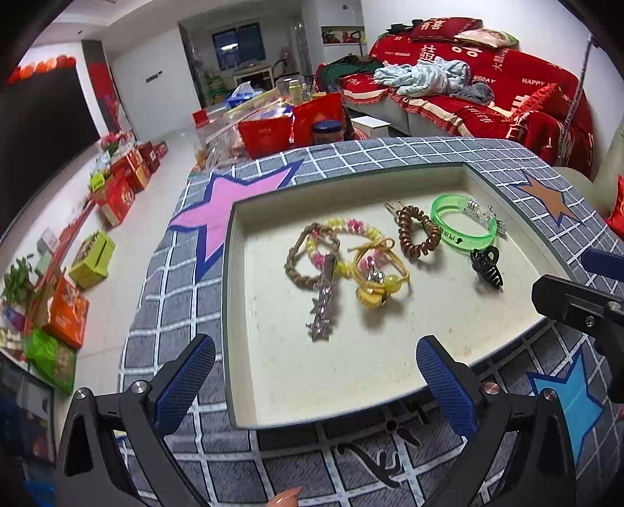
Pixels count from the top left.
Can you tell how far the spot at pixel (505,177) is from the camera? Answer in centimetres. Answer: The distance between the lens and the spot at pixel (505,177) is 28.0 centimetres.
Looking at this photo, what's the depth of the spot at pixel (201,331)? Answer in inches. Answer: The spot at pixel (201,331) appears at a camera distance of 7.1 inches.
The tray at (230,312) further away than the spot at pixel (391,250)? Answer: No.
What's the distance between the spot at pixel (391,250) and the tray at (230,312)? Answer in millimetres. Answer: The tray at (230,312) lies at a distance from the spot at pixel (391,250) of about 142 millimetres.
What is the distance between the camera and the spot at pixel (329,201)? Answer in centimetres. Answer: From where the picture was taken, the spot at pixel (329,201) is about 25.0 centimetres away.
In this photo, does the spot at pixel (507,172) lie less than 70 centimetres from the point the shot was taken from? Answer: Yes.
